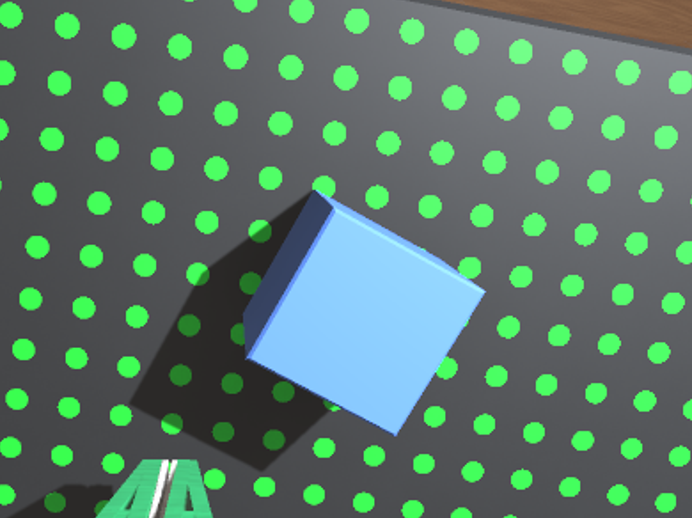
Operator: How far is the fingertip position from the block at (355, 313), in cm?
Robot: Around 6.1 centimeters, I'd say.
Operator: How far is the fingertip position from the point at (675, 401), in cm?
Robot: Around 13.9 centimeters, I'd say.
